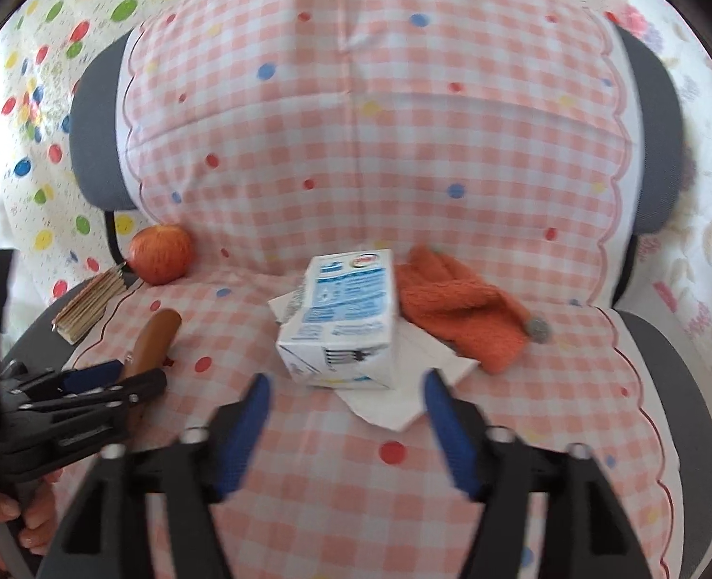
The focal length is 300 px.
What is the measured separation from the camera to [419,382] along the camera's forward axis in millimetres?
177

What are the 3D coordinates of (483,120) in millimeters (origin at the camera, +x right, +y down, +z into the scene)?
(107, -142, 202)

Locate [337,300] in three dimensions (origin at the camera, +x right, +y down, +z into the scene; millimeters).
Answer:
(-12, 7, 196)

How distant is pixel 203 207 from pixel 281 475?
0.269 metres

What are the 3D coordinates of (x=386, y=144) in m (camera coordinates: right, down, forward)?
(0.026, -0.118, 0.221)

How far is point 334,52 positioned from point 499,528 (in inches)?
11.15

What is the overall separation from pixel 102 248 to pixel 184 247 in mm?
267

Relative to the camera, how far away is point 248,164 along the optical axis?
0.771 ft

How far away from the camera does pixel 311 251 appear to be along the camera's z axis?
0.295 meters

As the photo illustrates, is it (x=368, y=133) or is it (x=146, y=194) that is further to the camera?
(x=146, y=194)

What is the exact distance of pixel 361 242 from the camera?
11.48 inches

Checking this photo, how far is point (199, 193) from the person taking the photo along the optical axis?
26.6 centimetres

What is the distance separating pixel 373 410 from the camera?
0.522 ft

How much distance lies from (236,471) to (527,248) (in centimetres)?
30.4

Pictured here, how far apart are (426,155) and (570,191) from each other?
0.492 feet

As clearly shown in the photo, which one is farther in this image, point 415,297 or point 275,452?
point 415,297

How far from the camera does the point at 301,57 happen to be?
0.592 ft

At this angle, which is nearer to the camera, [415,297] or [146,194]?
[415,297]

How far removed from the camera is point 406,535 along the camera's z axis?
0.350 ft

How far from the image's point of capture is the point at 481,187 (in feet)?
0.773

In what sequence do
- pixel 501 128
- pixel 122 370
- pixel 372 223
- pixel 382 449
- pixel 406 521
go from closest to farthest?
pixel 406 521, pixel 382 449, pixel 122 370, pixel 501 128, pixel 372 223

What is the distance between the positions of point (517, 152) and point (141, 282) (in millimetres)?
436

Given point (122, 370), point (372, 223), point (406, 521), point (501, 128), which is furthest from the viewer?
point (372, 223)
